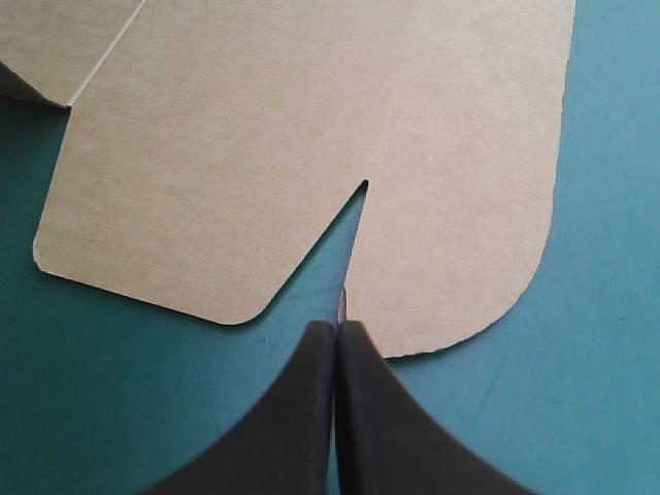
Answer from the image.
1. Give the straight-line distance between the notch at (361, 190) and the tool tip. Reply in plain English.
159 millimetres from the fingertips.
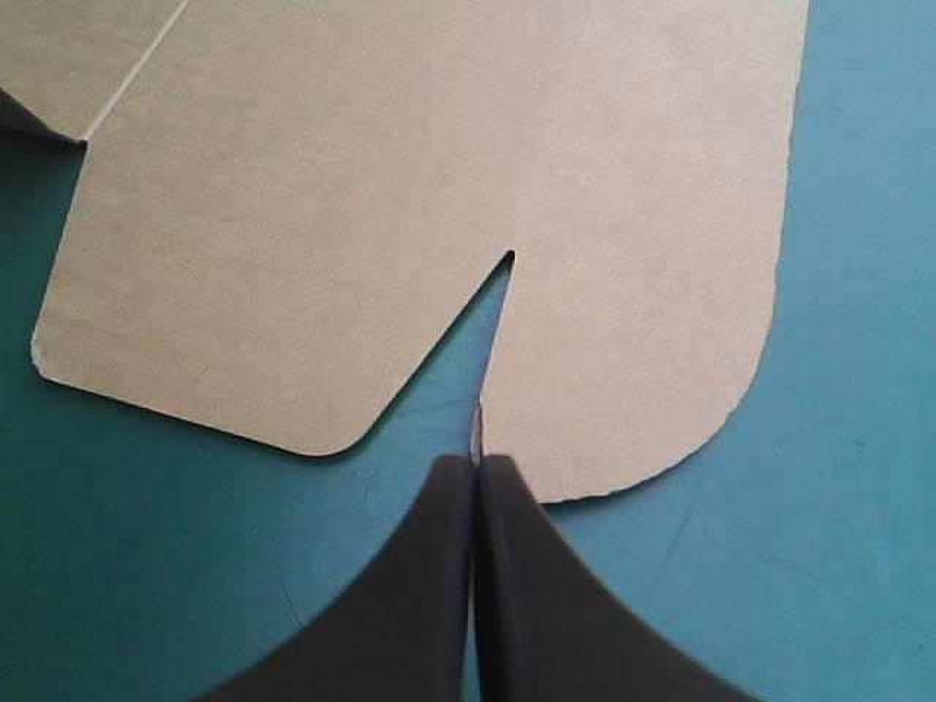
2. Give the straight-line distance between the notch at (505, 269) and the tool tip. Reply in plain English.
157 millimetres from the fingertips.
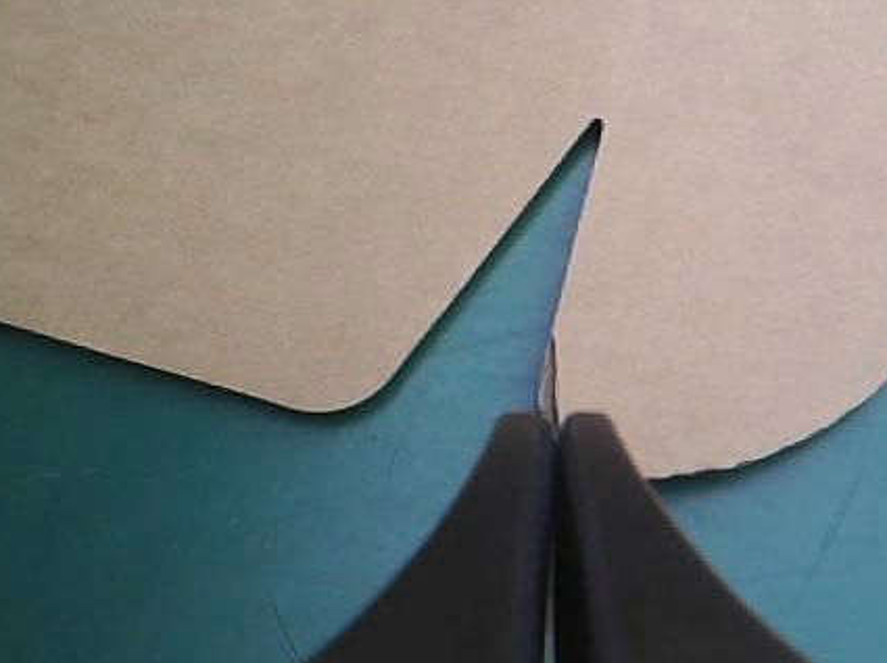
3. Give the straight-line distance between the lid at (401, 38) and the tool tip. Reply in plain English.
183 millimetres from the fingertips.
